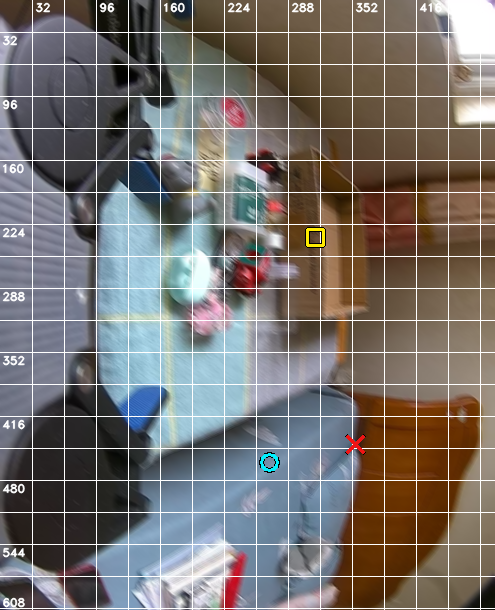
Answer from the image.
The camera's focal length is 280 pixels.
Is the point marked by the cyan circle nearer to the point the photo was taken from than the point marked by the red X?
yes
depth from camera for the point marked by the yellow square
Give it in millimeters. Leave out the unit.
371
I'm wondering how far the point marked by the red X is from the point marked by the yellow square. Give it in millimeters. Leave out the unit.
1085
